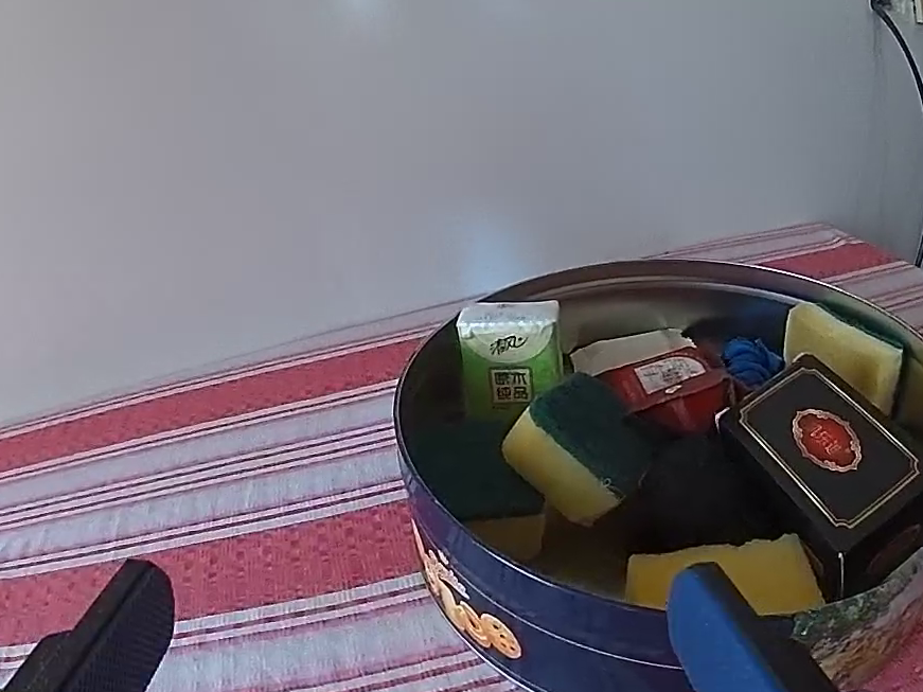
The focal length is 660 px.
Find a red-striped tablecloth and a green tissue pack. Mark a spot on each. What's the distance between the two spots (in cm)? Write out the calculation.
Red-striped tablecloth: at (243, 587), depth ~ 28.7 cm
Green tissue pack: at (510, 359), depth ~ 30.8 cm
Offset in the image plane ~ 16.3 cm
Depth offset = 30.8 - 28.7 = 2.1 cm
Distance = sqrt(offset in the image plane**2 + depth offset**2) = sqrt(16.3**2 + 2.1**2) = 16.4 cm
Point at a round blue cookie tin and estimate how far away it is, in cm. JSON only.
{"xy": [561, 635], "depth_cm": 18.8}
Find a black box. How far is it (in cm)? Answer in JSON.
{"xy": [831, 465], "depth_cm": 21.1}
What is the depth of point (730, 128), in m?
0.501
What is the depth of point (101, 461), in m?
0.395
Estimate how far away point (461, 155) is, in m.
0.465
